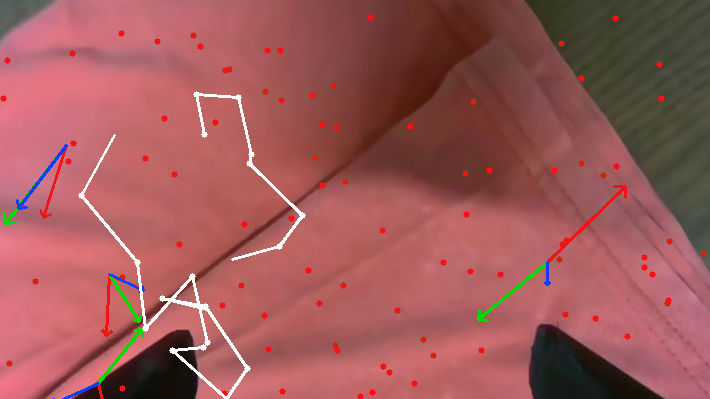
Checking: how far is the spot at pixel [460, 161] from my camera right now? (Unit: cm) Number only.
18.1
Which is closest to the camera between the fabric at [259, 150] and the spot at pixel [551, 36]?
spot at pixel [551, 36]
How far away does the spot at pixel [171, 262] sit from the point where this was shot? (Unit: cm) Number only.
21.2
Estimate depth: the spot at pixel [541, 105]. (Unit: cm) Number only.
17.5
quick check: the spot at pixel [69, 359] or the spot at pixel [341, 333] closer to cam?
spot at pixel [341, 333]
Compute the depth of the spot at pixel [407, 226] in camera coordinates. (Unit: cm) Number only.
18.6
